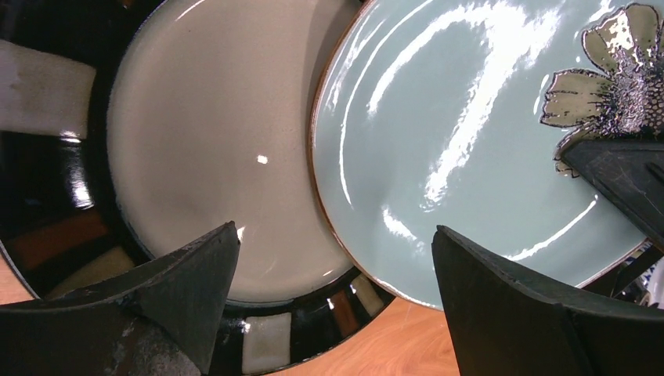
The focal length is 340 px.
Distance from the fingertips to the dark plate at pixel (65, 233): ten centimetres.
